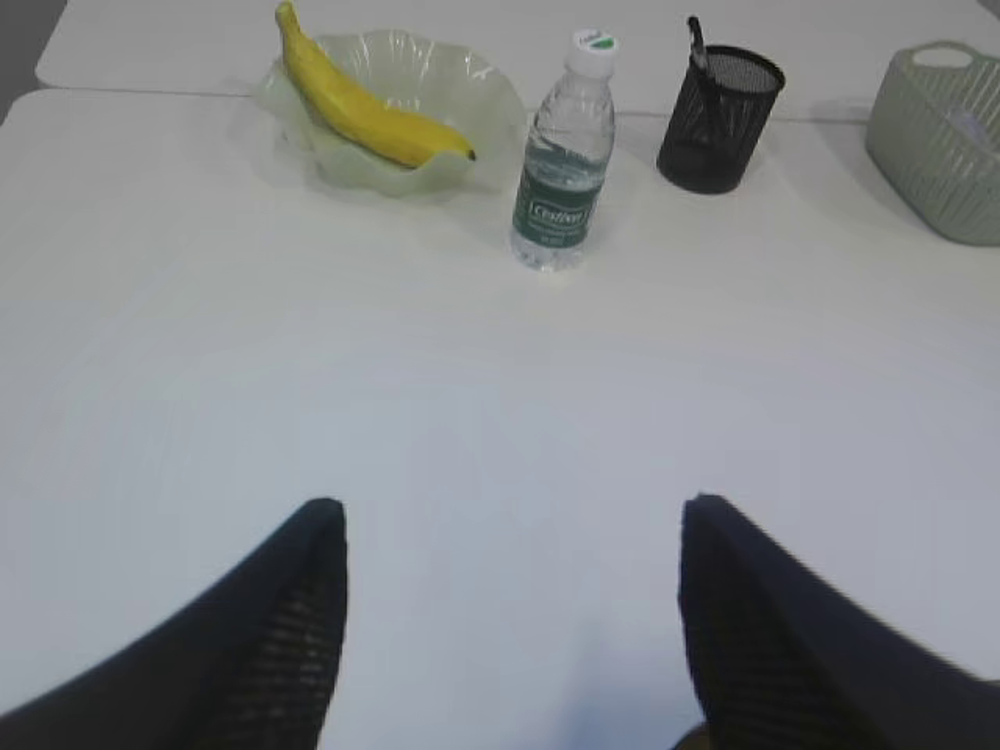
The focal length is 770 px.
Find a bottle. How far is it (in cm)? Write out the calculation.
Position in the image: (571, 139)
Edge pixels: (536, 268), (600, 31)
Span in pixels = sqrt((600 - 536)^2 + (268 - 31)^2) = 245 px
Real span ≈ 17.2 cm
Distance from the camera = focal length * real span / span in pixels = 770 * 17.2 / 245 = 54.1 cm
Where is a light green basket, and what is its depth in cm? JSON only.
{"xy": [935, 116], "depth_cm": 68.0}
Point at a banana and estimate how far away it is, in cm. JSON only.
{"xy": [408, 139], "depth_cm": 62.7}
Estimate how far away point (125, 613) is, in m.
0.37
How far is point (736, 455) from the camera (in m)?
0.49
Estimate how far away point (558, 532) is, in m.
0.44
